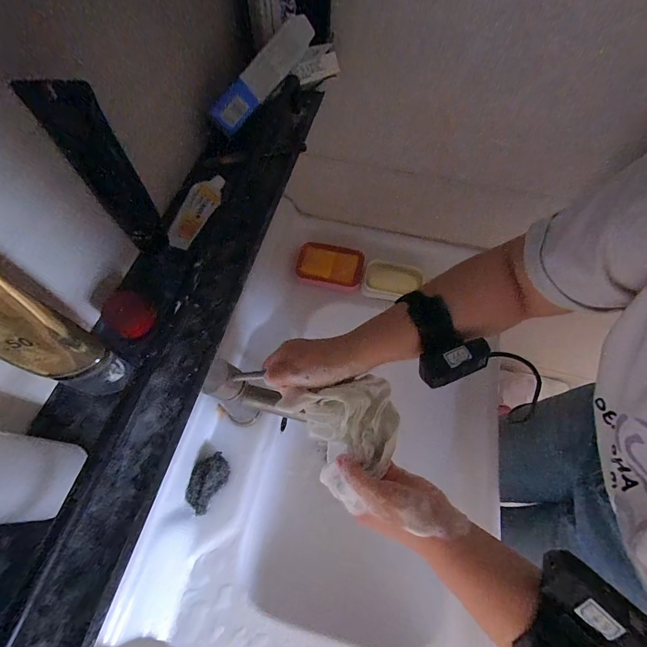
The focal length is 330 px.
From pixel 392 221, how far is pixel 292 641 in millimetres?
687

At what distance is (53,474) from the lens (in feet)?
0.639

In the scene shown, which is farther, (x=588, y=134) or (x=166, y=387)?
(x=588, y=134)

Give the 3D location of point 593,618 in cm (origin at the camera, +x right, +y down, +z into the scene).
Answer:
(19.8, 21.7, 24.1)

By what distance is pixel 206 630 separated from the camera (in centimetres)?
42.2

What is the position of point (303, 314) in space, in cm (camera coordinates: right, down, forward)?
(-3.9, -1.8, 64.5)

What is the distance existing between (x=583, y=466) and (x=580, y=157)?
449mm

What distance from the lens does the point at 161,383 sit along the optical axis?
9.65 inches

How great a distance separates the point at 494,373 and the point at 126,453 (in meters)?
1.095

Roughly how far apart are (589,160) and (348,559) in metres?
0.721

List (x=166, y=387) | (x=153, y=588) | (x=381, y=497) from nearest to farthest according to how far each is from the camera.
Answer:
(x=166, y=387)
(x=381, y=497)
(x=153, y=588)

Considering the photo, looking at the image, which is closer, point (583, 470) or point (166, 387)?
point (166, 387)

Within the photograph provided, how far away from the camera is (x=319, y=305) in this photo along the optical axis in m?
0.651

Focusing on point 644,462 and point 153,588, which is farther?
point 153,588

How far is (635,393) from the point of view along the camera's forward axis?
0.240 m

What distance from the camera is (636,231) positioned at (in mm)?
217

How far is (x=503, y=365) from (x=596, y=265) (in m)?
0.907

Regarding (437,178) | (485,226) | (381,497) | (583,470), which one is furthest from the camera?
(485,226)

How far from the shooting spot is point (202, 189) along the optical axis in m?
0.322

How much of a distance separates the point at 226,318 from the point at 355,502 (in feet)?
0.737

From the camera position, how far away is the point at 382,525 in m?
0.316

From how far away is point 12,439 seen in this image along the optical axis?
17.4 cm

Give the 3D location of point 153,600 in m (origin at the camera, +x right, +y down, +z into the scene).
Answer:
(-0.214, 0.349, 0.412)
